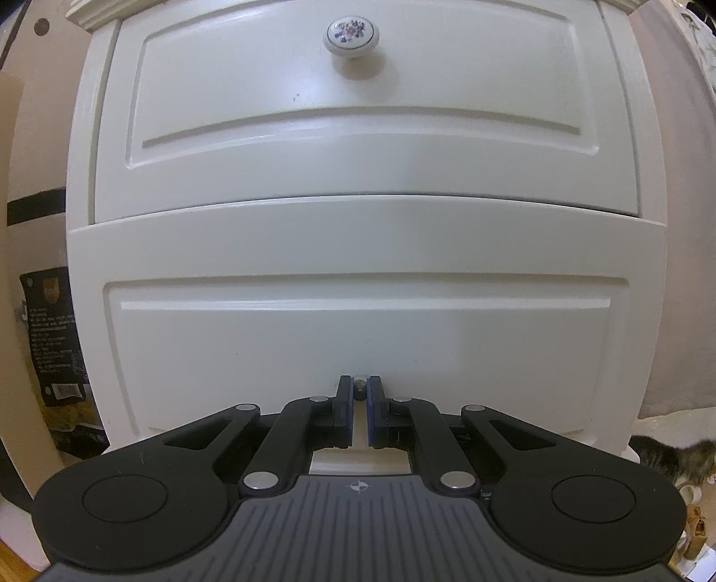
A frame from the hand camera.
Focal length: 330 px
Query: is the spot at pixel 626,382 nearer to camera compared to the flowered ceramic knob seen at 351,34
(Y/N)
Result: N
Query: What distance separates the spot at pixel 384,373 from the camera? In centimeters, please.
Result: ~17.0cm
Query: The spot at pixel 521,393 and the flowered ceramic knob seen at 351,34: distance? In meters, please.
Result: ~0.222m
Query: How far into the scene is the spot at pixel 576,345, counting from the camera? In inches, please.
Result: ~6.5in
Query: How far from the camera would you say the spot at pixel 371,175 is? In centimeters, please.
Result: ~17.5cm
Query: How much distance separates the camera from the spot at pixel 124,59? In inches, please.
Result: ~6.3in
